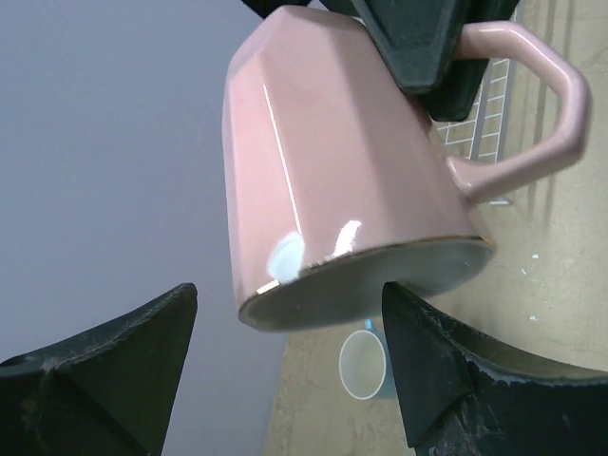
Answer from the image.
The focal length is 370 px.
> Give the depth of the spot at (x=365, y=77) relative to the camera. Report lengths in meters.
0.11
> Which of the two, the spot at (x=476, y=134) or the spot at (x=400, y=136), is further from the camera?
spot at (x=476, y=134)
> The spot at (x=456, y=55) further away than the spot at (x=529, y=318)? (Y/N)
N.
